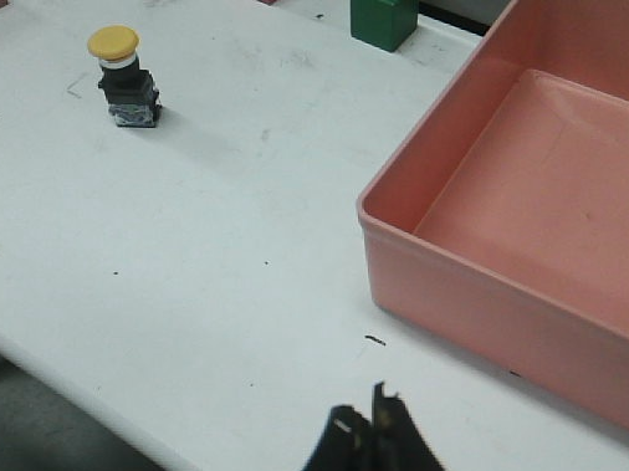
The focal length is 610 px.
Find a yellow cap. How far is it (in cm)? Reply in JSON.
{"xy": [114, 42], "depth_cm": 46.7}
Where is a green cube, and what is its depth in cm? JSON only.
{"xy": [382, 24], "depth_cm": 56.7}
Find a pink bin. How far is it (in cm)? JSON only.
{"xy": [562, 223], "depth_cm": 46.7}
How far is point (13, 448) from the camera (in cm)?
115.5
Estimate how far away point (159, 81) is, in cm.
55.8
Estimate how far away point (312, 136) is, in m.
0.523
